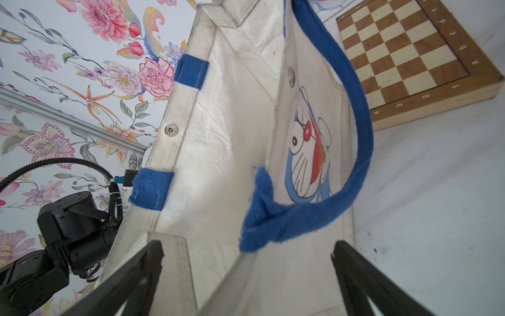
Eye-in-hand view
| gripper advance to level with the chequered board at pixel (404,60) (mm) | 213 |
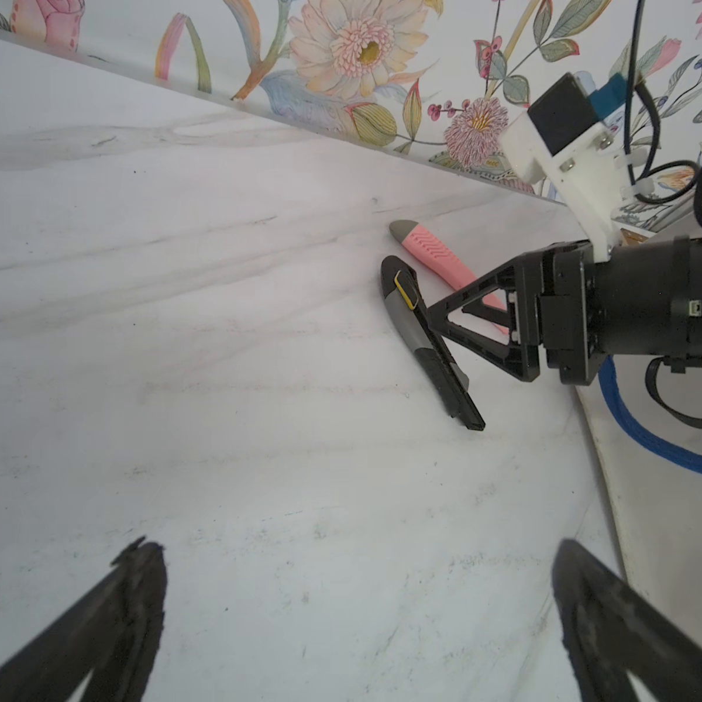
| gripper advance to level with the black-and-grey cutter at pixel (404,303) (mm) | 242 |
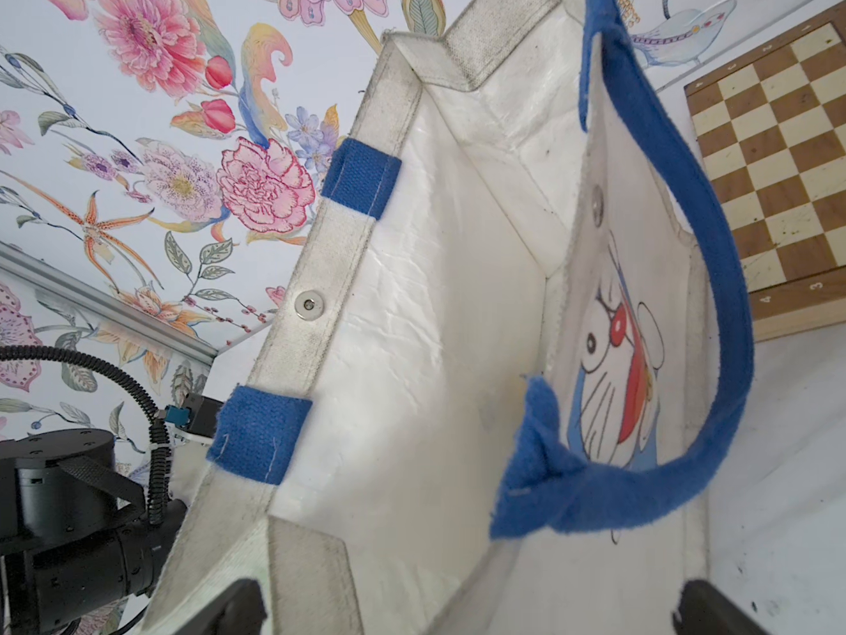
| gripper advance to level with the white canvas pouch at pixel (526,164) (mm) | 230 |
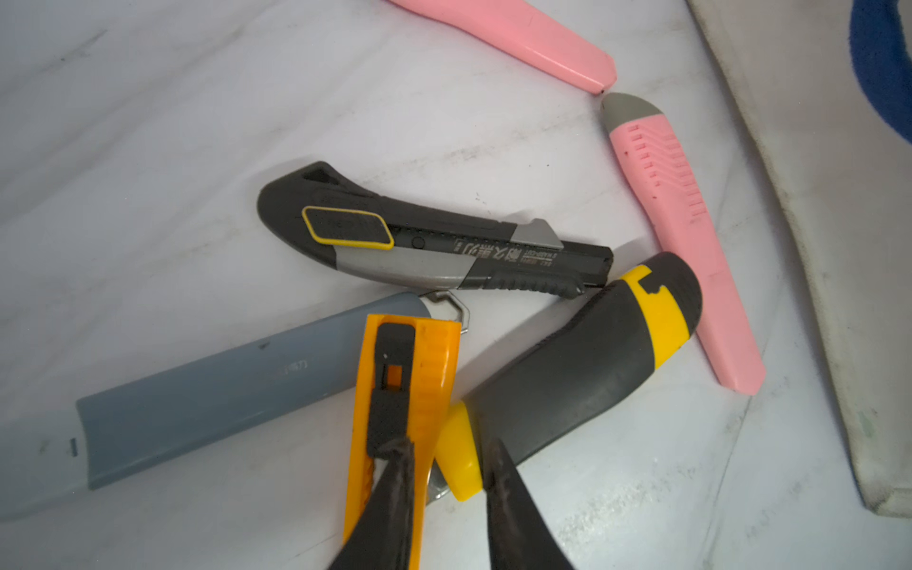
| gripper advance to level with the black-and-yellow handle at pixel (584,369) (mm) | 38 |
